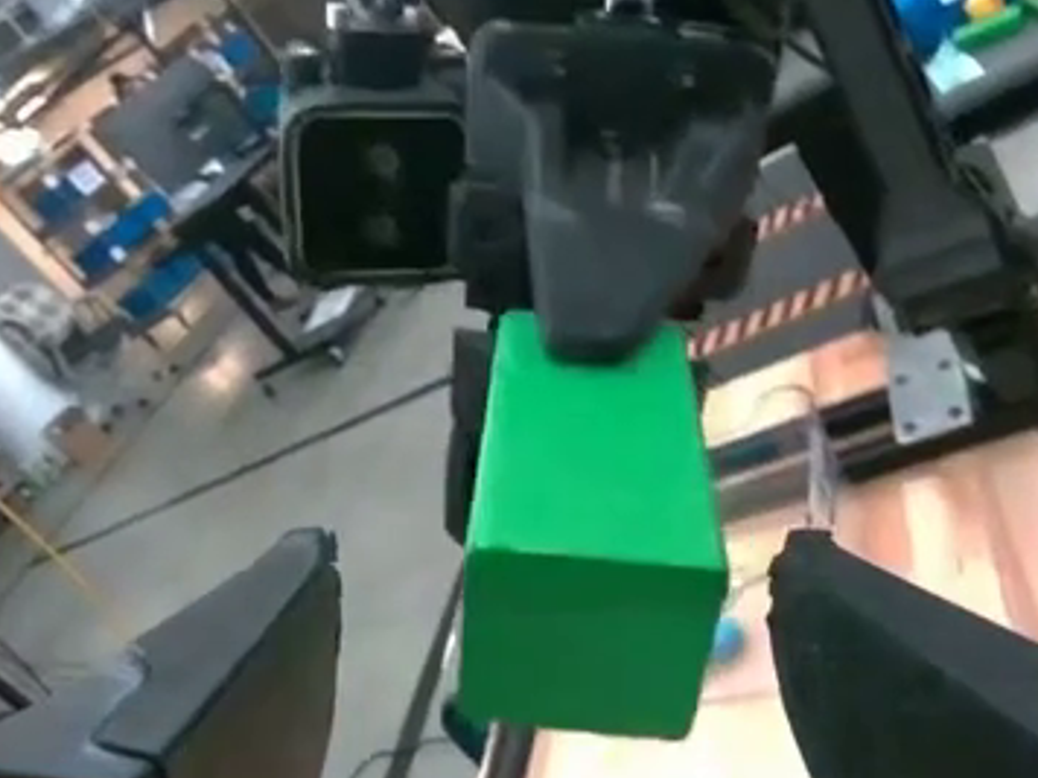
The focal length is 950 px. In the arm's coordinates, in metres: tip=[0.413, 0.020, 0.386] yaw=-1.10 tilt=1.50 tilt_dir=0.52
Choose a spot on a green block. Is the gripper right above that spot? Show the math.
Green block: pixel (587, 534)
Going straight down, the gripper lands at: (559, 569)
Offset right in the picture ≈ 0.005 m
Offset up in the picture ≈ -0.001 m
Picture right, in the arm's axes = (cos(yaw), sin(yaw)) = (cos(-1.10), sin(-1.10)) = (0.454, -0.891)
Picture up, in the arm's axes = (-sin(yaw), cos(yaw)) = (0.891, 0.454)
Move = offset right × picture right + offset up × picture up = 0.005 × (0.454, -0.891) + (-0.001) × (0.891, 0.454) = (0.001, -0.005) m
Goal = tip + move = (0.413, 0.020) + (0.001, -0.005) = (0.414, 0.015) m
Distance to move = √(0.001² + (-0.005)²) = 0.005 m
Lined up (within 0.02 m)? 0.005 < 0.02, so yes
